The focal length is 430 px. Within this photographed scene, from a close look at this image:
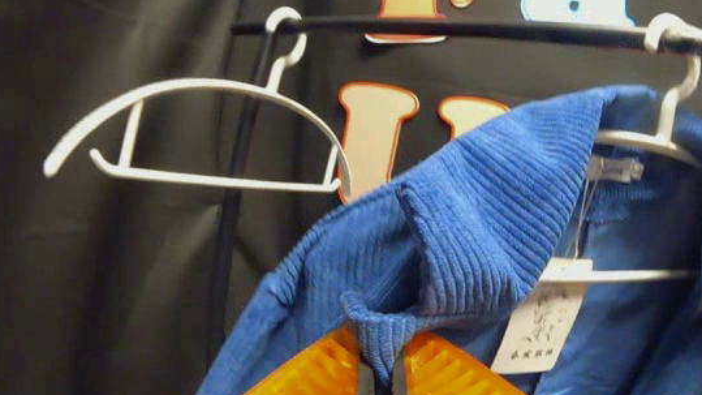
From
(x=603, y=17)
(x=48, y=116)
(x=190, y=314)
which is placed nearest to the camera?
(x=48, y=116)

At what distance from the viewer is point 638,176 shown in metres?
0.22

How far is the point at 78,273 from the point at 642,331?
0.71m

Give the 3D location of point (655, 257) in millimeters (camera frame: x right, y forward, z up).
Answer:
(205, 231, -60)

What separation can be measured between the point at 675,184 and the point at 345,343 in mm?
242

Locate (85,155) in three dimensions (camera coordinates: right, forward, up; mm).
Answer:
(-396, 528, 47)

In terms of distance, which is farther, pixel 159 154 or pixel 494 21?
pixel 159 154

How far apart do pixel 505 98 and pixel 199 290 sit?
742 mm

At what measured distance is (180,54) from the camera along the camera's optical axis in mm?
647

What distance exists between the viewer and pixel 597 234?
236mm

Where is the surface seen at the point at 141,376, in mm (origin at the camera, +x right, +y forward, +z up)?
(-433, 716, -445)

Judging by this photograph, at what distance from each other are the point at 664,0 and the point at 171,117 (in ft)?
3.16

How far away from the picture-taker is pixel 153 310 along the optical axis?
0.74 meters

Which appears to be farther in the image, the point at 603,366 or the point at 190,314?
the point at 190,314

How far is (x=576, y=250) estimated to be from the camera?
0.771ft

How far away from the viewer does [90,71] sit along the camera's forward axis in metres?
0.49

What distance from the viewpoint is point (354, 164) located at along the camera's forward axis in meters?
0.77

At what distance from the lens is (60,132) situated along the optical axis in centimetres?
46.7

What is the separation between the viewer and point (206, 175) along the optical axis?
0.81m

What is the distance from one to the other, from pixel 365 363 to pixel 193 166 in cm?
72.0

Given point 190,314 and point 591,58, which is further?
point 190,314

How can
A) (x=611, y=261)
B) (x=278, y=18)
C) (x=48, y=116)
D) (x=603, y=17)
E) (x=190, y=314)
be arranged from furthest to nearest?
1. (x=190, y=314)
2. (x=603, y=17)
3. (x=48, y=116)
4. (x=278, y=18)
5. (x=611, y=261)

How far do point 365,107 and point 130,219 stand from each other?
48.3 centimetres
